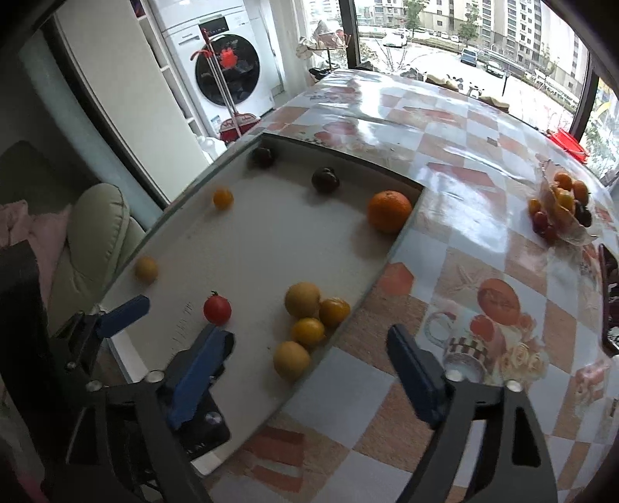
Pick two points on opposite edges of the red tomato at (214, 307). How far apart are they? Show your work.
Real size ≈ 2.4 cm
Edges: (205, 301), (230, 318)
Size in the image = √((230 - 205)² + (318 - 301)²) = 30 px
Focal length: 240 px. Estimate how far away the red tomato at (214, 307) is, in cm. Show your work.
Distance = focal length × real size / size in the image = 240 × 2.4 / 30 = 19.2 cm
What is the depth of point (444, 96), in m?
0.336
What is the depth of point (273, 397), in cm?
15.4
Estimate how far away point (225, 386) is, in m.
0.161
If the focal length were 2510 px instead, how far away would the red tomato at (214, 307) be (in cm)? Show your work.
Distance = focal length × real size / size in the image = 2510 × 2.4 / 30 = 200.8 cm
